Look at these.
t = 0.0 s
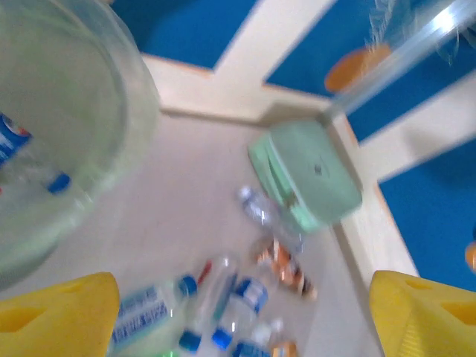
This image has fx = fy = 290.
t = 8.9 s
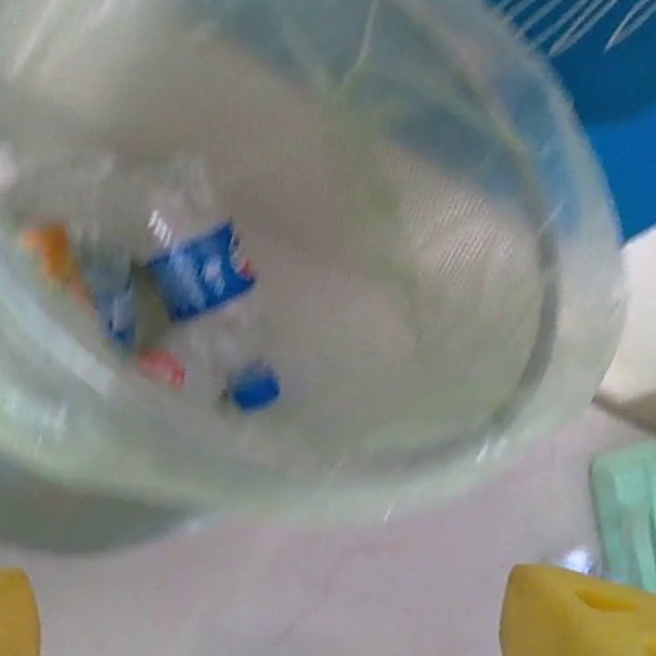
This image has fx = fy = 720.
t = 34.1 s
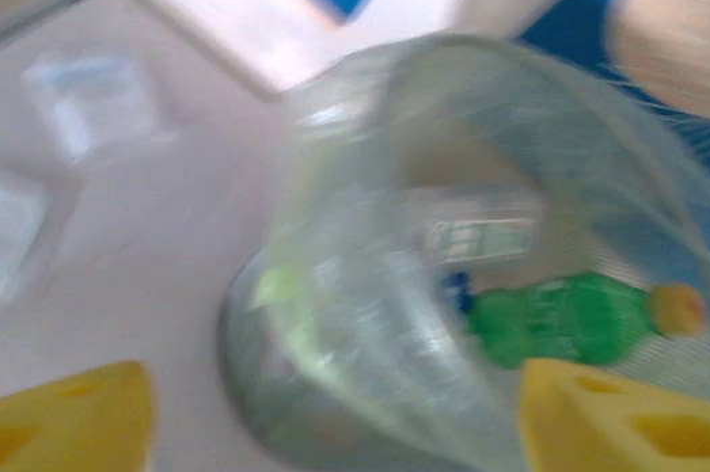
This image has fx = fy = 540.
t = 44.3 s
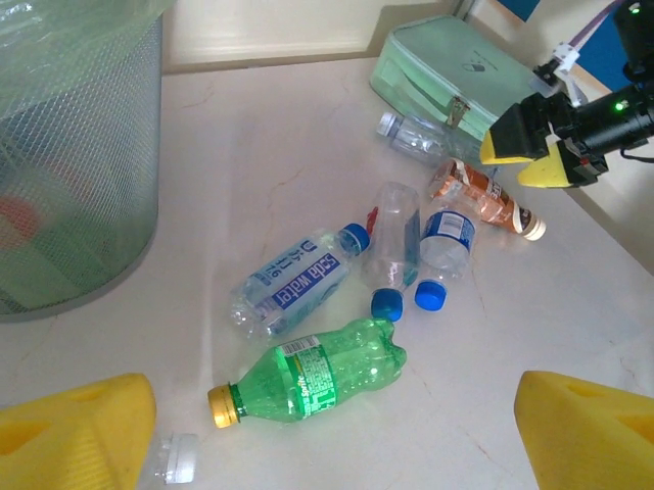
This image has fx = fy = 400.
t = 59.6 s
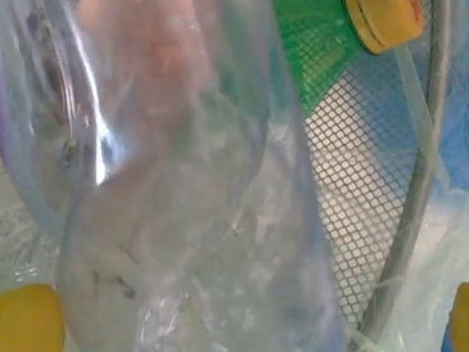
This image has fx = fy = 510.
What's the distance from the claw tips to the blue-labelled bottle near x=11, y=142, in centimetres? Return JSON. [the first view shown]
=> {"answer_cm": 36.4}
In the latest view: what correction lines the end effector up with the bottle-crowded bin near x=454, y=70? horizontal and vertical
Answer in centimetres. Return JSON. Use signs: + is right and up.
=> {"right_cm": 7.8, "up_cm": 0.5}
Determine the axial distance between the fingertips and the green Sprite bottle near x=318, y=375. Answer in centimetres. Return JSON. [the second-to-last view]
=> {"answer_cm": 16.2}
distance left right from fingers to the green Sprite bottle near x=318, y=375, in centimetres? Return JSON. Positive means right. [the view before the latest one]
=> {"right_cm": -1.0}
